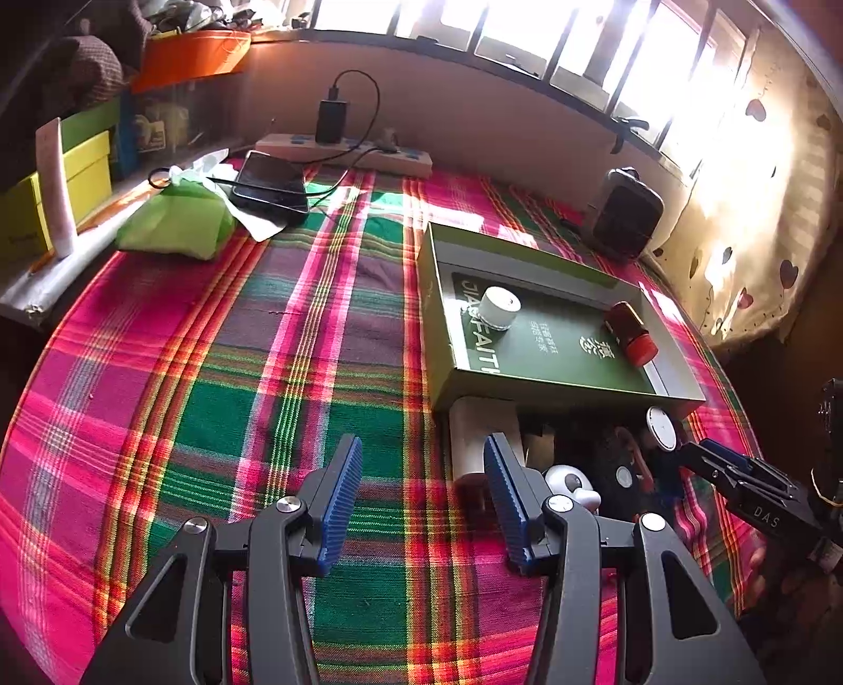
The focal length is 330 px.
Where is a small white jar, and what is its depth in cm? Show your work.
Location: (501, 307)
Endpoints: (480, 299), (515, 317)
Apparent size = sqrt((515 - 480)^2 + (317 - 299)^2) = 39 px
Actual size: about 2.7 cm
Depth = focal length * actual size / apparent size = 330 * 2.7 / 39 = 22.8 cm
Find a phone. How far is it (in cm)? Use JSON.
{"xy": [272, 185], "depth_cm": 25.5}
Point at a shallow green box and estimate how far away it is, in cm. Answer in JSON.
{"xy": [438, 316], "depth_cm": 17.8}
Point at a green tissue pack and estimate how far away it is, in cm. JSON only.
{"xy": [174, 224], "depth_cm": 16.8}
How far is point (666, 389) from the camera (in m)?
0.25
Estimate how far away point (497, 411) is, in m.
0.16
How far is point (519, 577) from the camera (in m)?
0.12
